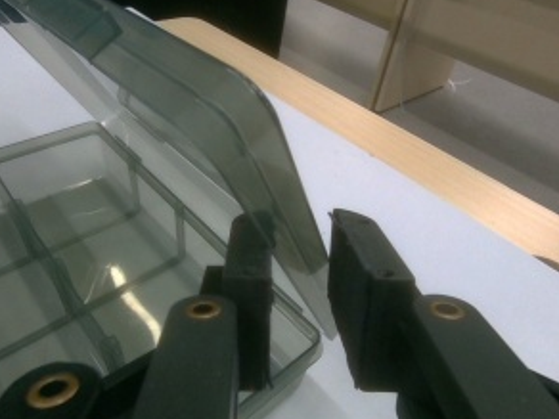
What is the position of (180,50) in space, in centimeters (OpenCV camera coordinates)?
(-1.8, -2.9, 7.6)

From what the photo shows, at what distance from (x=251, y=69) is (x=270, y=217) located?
42.8 centimetres

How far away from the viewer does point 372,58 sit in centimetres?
218.1

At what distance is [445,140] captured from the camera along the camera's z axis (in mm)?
1642

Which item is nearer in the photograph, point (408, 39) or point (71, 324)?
point (71, 324)

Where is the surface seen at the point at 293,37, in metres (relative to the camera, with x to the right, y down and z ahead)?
(0.076, -0.939, 2.285)

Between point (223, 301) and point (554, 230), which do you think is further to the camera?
point (554, 230)

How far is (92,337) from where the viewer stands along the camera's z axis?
18.6cm

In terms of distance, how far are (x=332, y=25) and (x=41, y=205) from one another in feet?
8.293

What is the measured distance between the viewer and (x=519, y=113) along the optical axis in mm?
1891

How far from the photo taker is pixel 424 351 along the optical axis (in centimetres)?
6.4

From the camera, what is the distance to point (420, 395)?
0.218ft

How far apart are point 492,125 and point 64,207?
6.142 feet

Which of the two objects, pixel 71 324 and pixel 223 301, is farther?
pixel 71 324

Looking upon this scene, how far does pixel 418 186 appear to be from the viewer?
31.7cm

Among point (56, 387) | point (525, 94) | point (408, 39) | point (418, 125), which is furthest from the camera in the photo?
point (525, 94)

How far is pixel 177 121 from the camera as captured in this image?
2.86 inches

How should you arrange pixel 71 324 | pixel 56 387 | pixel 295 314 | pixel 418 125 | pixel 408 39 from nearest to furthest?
pixel 56 387, pixel 295 314, pixel 71 324, pixel 408 39, pixel 418 125

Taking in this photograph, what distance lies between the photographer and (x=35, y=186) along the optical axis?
247 mm

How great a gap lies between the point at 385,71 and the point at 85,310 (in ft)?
5.342

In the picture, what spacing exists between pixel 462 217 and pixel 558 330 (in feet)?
0.300

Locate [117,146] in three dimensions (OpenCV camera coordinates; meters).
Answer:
(-0.097, -0.038, 0.245)

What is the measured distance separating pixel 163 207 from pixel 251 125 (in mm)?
174
